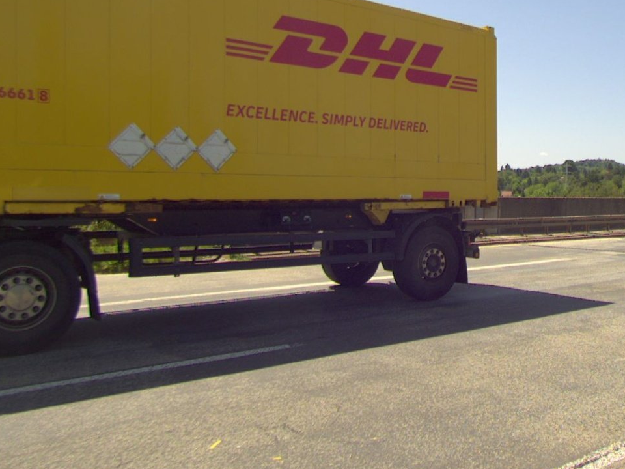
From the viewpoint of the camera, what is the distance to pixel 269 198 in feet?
26.2

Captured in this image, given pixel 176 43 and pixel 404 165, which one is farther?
pixel 404 165

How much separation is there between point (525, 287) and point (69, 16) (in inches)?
288

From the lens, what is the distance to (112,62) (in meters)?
6.94

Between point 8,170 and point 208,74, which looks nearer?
point 8,170

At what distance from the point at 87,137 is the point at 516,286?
670 cm

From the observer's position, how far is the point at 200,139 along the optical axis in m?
7.42

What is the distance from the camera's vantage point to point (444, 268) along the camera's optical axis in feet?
30.7

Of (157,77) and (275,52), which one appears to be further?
(275,52)

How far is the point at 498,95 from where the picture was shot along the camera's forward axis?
9.66 metres

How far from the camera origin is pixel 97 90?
689 centimetres

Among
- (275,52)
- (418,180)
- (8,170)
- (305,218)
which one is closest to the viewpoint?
(8,170)

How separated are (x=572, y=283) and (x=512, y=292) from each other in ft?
5.30

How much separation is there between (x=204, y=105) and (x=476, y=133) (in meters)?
4.25

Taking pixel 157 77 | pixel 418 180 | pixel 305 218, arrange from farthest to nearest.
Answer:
pixel 418 180 → pixel 305 218 → pixel 157 77

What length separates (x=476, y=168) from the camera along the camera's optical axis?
31.3ft

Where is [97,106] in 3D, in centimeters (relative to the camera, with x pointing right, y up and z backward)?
(-211, 125, -691)

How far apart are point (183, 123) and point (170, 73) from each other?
53cm

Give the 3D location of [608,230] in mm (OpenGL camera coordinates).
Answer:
(11319, 74, -23349)

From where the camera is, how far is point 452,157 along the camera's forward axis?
30.5 feet

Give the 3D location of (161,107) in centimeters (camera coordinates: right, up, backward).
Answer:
(-157, 132, -722)

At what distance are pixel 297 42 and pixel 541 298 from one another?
190 inches

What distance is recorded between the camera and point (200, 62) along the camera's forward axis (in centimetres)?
739
